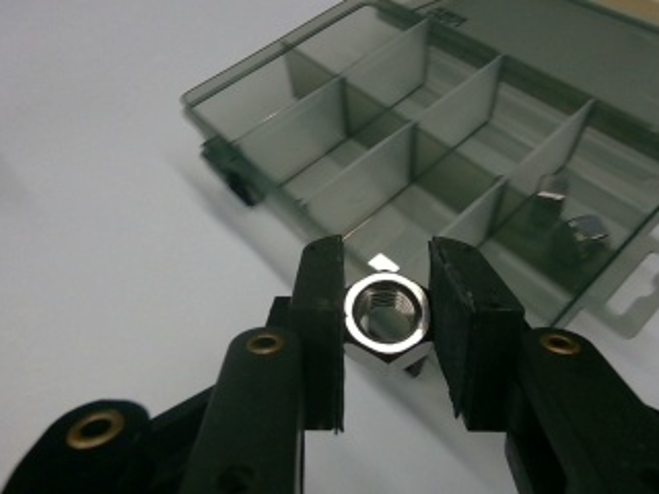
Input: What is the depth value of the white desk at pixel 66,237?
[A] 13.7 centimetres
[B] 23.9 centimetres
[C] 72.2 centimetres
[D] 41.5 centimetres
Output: [B]
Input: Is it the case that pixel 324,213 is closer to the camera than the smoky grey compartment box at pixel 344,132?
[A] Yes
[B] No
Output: [A]
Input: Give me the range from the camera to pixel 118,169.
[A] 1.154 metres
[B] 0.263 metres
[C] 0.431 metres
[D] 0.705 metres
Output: [B]
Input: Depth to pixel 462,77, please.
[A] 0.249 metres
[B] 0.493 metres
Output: [A]
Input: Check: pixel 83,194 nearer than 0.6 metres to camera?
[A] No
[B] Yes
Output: [B]
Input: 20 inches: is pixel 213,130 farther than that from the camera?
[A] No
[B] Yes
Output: [A]
